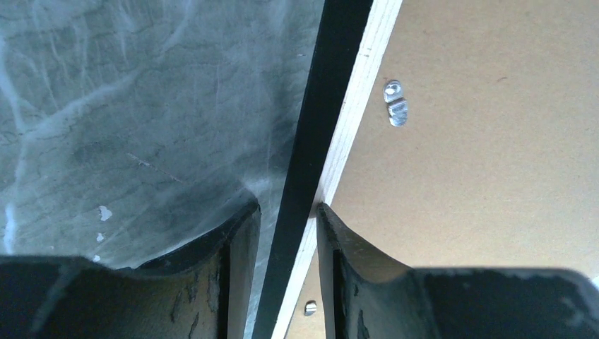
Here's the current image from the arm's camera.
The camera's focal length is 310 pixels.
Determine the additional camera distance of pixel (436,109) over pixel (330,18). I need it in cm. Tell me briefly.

Something like 4.9cm.

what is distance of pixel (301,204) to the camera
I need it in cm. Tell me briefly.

It's 16.2cm away.

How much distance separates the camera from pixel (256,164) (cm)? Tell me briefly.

13.3cm.

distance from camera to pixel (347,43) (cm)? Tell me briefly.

Somewhere near 11.9cm.

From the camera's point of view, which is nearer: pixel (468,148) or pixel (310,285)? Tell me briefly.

Pixel (468,148), it seems.

